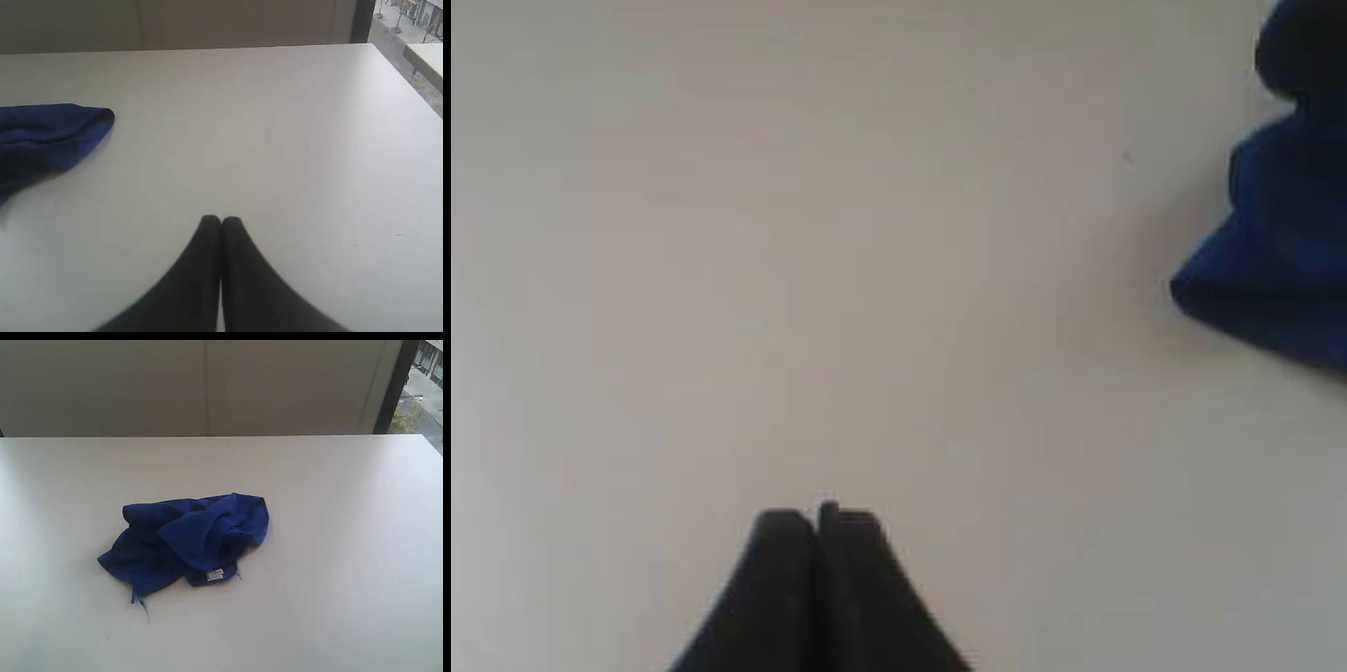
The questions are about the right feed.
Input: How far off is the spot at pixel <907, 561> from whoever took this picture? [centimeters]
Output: 26.6 cm.
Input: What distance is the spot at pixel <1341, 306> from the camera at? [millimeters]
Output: The depth is 332 mm.
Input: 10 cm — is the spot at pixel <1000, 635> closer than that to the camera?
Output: nope
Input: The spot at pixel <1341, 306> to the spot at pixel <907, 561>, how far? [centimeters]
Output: Somewhere around 15.7 cm.
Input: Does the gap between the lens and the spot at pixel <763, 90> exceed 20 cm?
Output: yep
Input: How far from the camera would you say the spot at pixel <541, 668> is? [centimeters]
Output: About 24.4 cm.
